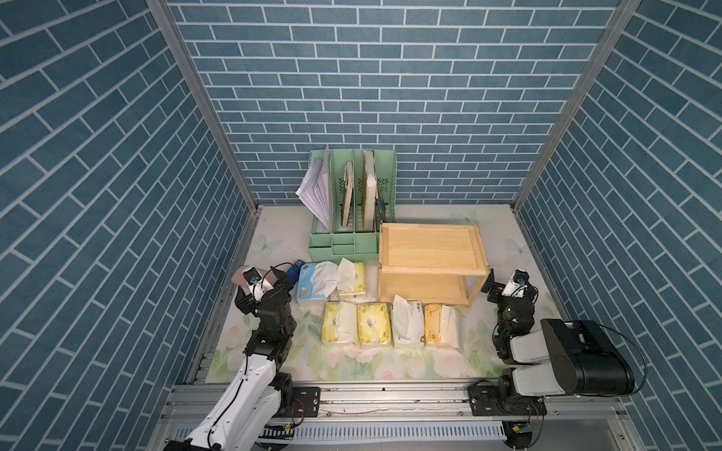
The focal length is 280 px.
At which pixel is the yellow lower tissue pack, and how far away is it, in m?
(375, 325), 0.854 m
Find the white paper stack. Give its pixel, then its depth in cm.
(315, 189), 92.3 cm
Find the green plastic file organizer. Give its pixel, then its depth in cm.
(348, 239), 102.1 cm
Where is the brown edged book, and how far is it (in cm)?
(349, 167), 107.4 cm
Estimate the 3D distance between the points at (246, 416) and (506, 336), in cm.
61.3
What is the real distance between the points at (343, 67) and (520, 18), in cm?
49.9
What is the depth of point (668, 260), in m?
0.63
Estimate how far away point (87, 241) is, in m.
0.54
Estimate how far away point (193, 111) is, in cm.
87.1
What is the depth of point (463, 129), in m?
0.99
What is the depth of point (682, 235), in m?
0.60
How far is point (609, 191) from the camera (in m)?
0.78
